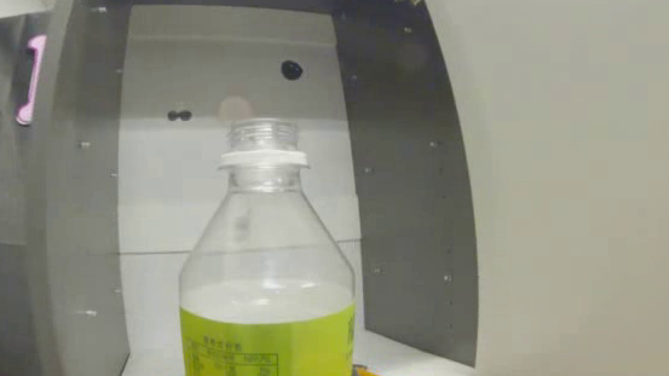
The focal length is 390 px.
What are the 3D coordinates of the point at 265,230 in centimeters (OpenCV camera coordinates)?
(-2.1, 1.5, 12.0)

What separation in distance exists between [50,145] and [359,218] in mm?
472

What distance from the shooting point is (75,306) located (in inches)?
9.36

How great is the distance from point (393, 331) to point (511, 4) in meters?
0.47

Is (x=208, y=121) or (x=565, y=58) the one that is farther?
(x=208, y=121)

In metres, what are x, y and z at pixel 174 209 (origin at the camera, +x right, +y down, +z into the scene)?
(-0.222, 0.037, 0.507)

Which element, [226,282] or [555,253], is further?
[555,253]

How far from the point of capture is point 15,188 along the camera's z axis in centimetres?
69.1

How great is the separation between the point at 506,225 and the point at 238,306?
0.925ft

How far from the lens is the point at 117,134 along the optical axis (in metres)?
0.47

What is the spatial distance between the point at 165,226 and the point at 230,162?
424 mm

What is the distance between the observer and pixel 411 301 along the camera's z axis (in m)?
0.47

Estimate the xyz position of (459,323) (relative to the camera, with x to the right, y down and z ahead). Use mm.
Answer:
(139, 163, 378)

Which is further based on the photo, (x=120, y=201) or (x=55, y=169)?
(x=120, y=201)

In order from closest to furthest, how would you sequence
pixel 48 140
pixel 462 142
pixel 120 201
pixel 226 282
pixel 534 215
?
pixel 226 282
pixel 48 140
pixel 534 215
pixel 462 142
pixel 120 201

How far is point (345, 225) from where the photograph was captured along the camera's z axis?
1.985ft

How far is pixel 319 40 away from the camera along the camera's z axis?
2.135ft

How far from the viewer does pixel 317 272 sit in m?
0.12

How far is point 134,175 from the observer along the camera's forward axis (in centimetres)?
49.1

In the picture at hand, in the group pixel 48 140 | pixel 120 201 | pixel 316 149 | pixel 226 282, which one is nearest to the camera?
pixel 226 282

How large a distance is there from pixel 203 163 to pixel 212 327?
468 millimetres

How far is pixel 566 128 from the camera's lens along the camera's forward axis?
0.26 m

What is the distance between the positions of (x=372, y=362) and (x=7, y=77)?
1181 mm
